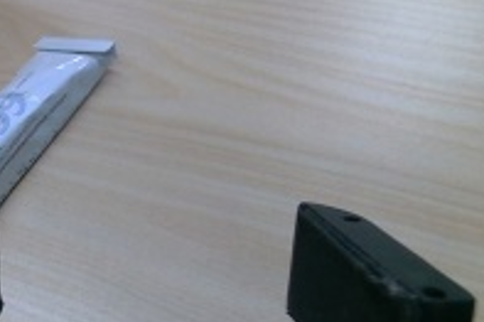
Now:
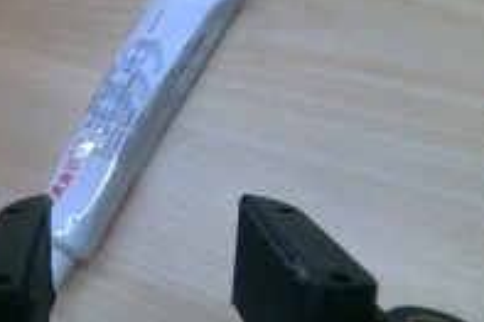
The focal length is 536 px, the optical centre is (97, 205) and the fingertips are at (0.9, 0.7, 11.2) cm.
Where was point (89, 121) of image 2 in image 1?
out of view
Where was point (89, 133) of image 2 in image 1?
out of view
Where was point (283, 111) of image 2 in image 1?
[136, 162]
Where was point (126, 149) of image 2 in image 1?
out of view
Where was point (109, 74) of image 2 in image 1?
out of view
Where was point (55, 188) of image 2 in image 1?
out of view
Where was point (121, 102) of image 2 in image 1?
out of view
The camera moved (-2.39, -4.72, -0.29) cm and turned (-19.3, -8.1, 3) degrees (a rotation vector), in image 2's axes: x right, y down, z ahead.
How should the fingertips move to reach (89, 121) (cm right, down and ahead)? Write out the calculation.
In image 1: out of view, so can't triangulate
Estimated depth ≈ 16.8 cm
Right of the camera = (x - centre x) · depth / focal length = (89 - 97) · 16.8 / 536 = -0.3 cm
Down from the camera = (y - centre y) · depth / focal length = (121 - 205) · 16.8 / 536 = -2.6 cm
From the fingertips = (right, down, depth) - fingertips = (-0.3, -2.6, 16.8) - (0.9, 0.7, 11.2) = (-1.2, -3.3, 5.6) cm
Between the fingers? no
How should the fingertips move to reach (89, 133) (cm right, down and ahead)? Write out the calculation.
In image 1: out of view, so can't triangulate
Estimated depth ≈ 16.7 cm
Right of the camera = (x - centre x) · depth / focal length = (89 - 97) · 16.7 / 536 = -0.2 cm
Down from the camera = (y - centre y) · depth / focal length = (133 - 205) · 16.7 / 536 = -2.2 cm
From the fingertips = (right, down, depth) - fingertips = (-0.2, -2.2, 16.7) - (0.9, 0.7, 11.2) = (-1.1, -2.9, 5.5) cm
Between the fingers? no
